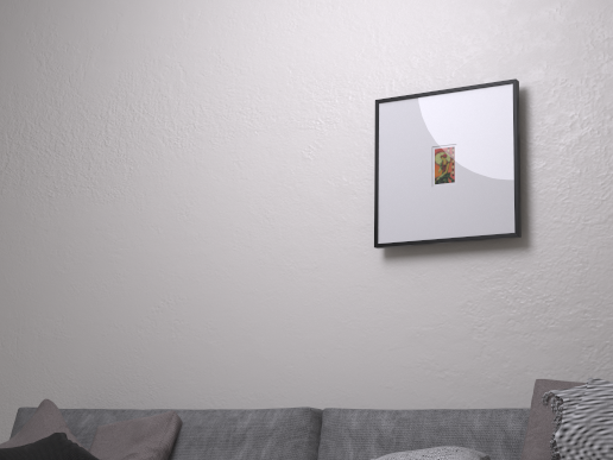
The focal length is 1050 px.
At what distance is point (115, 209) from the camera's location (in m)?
4.75

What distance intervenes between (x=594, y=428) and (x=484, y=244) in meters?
1.00

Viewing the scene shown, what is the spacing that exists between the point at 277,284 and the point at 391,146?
2.41 feet

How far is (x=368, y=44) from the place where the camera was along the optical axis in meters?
4.19

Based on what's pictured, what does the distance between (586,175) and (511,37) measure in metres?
0.61

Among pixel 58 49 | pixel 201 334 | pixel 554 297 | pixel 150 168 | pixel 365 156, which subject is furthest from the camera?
pixel 58 49

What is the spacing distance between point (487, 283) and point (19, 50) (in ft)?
8.92

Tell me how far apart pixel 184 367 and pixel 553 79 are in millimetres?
1900

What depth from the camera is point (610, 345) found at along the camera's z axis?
11.4 ft

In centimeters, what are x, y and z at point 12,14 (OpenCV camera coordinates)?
(-142, -104, 530)

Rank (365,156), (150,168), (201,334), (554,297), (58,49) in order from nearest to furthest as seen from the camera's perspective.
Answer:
1. (554,297)
2. (365,156)
3. (201,334)
4. (150,168)
5. (58,49)

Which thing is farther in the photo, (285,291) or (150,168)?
(150,168)

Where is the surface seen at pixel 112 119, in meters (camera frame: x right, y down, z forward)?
(-0.87, -0.50, 4.84)

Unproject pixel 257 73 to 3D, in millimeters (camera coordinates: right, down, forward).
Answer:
(-203, -655, 4456)

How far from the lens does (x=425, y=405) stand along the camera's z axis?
12.5 feet

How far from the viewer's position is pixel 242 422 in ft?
12.4

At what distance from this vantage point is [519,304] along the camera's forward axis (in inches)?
145

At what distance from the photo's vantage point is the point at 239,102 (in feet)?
14.7

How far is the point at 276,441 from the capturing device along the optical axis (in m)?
3.68

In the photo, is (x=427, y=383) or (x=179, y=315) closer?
(x=427, y=383)

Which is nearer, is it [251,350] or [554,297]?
[554,297]

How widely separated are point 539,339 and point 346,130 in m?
1.16

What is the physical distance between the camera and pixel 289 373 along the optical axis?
4.14 metres
